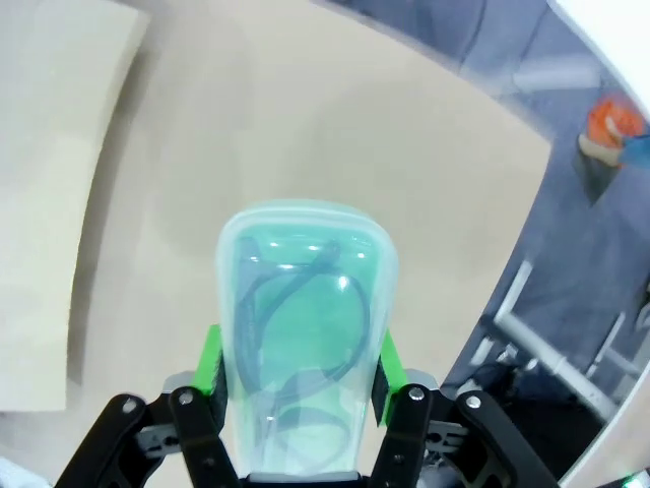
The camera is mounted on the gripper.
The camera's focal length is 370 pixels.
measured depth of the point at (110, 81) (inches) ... 7.5
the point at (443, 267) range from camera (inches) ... 12.2
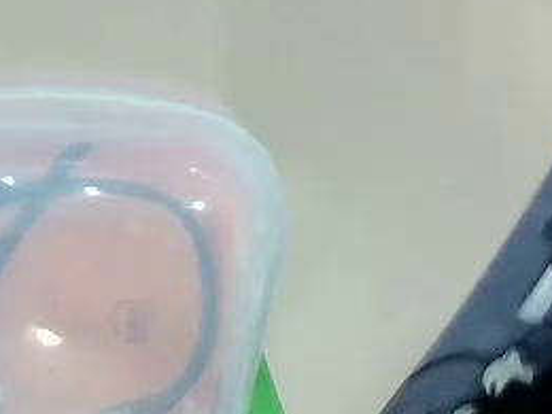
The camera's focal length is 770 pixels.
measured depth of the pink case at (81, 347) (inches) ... 4.5
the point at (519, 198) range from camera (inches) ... 13.7
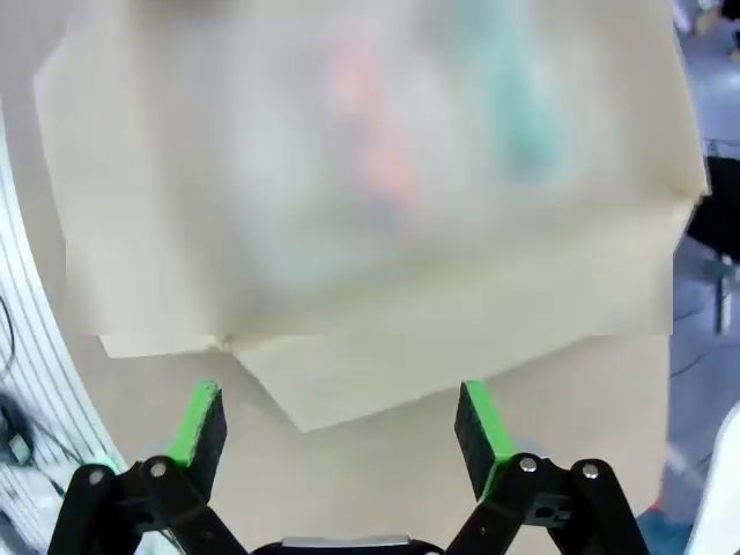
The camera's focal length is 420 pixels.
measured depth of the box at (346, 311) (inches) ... 10.1
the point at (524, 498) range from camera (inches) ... 3.2
